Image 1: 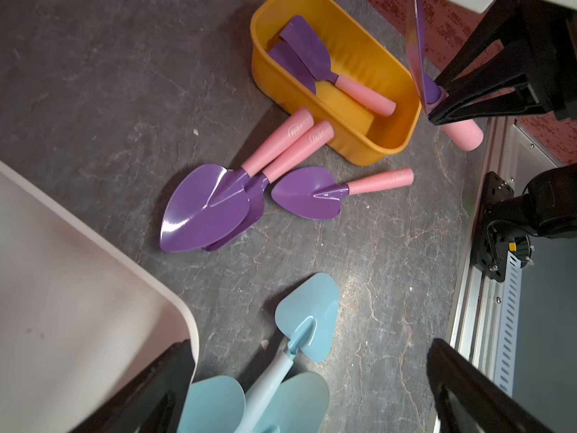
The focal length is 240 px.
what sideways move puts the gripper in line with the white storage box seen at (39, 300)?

0.225 meters to the left

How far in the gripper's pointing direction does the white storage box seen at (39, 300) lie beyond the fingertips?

0.089 meters

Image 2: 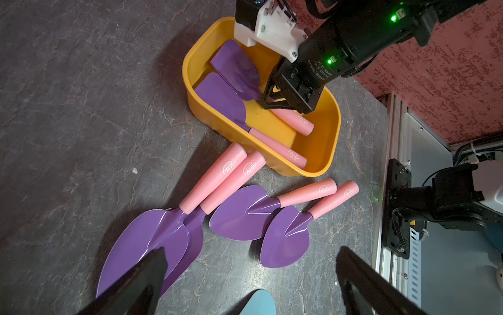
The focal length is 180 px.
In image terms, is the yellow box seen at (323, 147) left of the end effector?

No

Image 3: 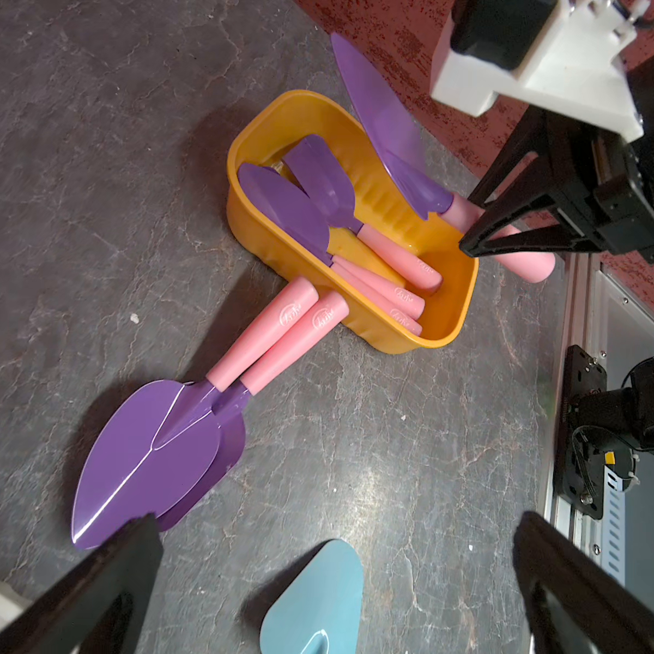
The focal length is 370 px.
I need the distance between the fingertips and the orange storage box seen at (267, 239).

0.234 meters

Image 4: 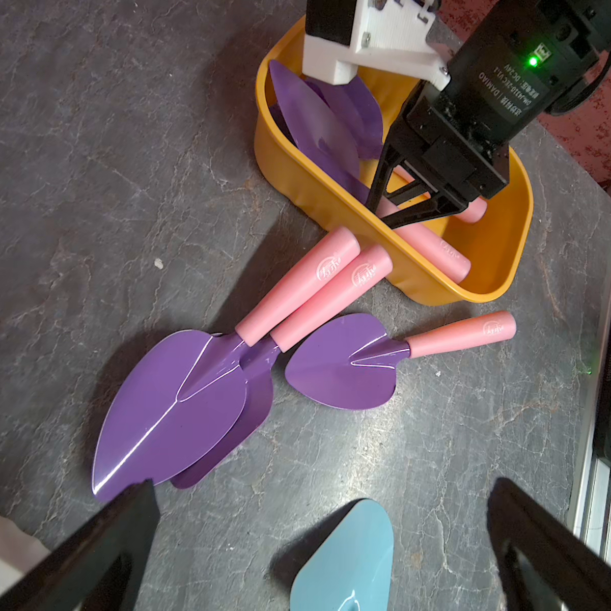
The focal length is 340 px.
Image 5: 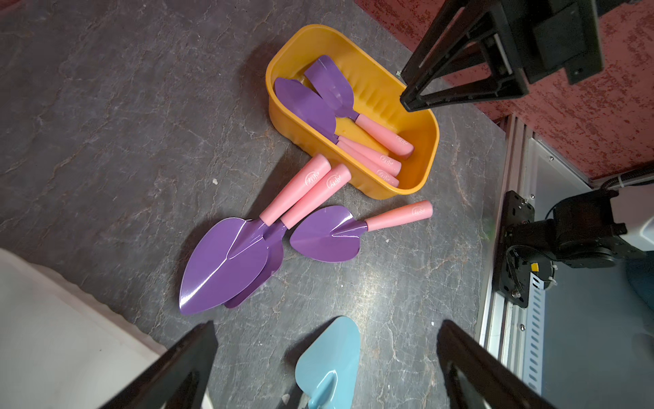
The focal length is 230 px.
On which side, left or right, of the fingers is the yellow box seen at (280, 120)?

Left

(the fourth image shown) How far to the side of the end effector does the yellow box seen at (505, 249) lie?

0.164 meters to the right

